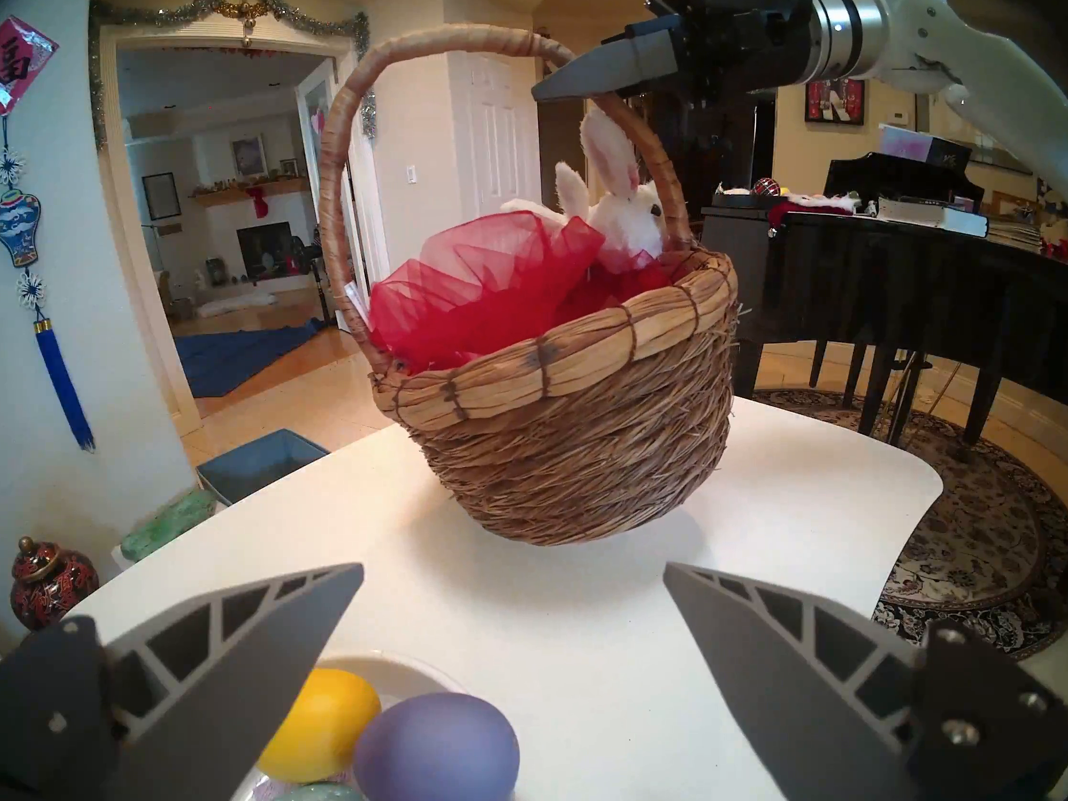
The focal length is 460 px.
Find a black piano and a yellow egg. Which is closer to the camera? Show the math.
Black piano: at (795, 272), depth ~ 104.7 cm
Yellow egg: at (336, 704), depth ~ 16.0 cm
Depths: 16.0 < 104.7
Closer to the camera: yellow egg
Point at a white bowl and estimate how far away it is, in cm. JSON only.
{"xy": [399, 677], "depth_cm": 19.0}
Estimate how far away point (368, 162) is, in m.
2.950
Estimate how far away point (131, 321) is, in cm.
108.7
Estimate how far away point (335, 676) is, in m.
0.172
